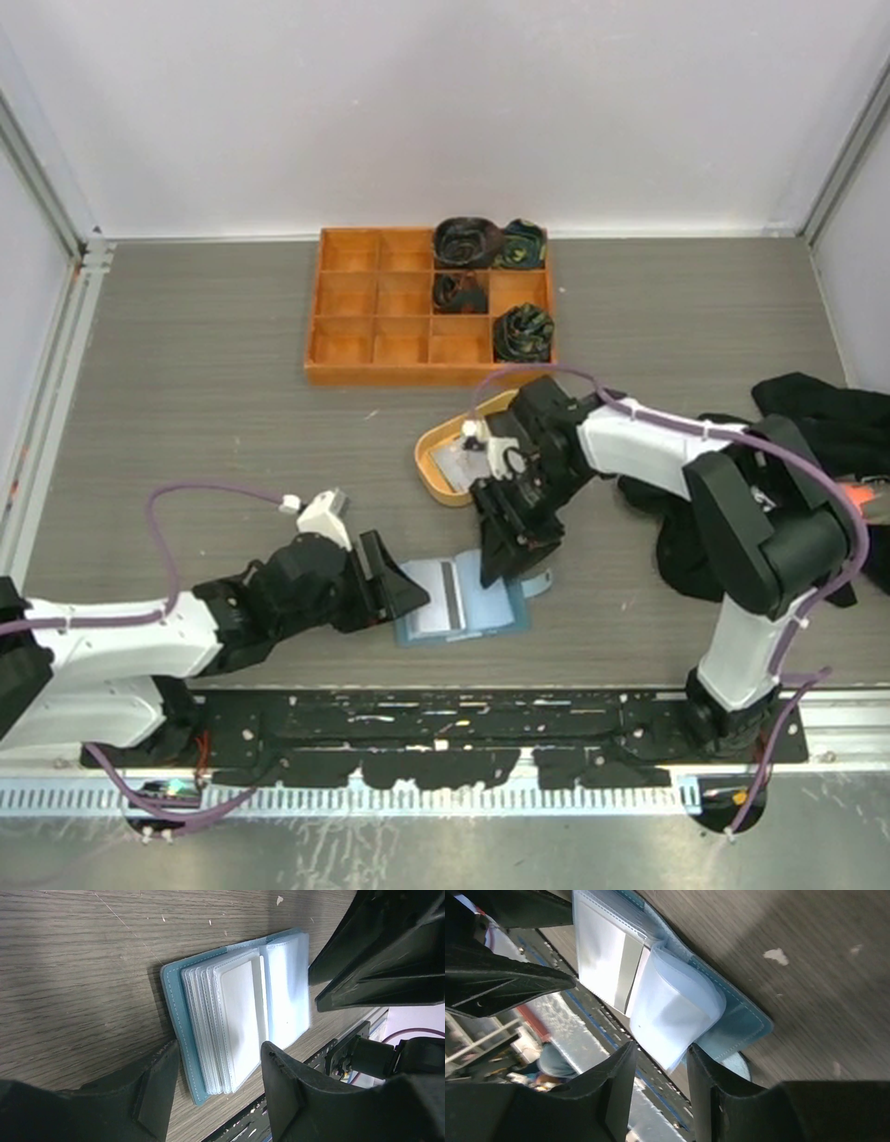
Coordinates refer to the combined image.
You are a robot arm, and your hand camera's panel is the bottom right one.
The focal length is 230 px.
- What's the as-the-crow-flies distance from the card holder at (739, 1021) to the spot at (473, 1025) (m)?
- roughly 3.920 m
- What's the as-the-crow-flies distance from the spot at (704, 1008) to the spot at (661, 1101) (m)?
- roughly 0.238 m
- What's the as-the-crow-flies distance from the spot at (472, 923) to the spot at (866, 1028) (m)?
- roughly 0.267 m
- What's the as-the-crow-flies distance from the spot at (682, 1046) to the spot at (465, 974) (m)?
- roughly 0.138 m
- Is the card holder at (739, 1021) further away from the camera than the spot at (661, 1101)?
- No
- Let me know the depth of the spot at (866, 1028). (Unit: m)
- Close to 0.091 m.
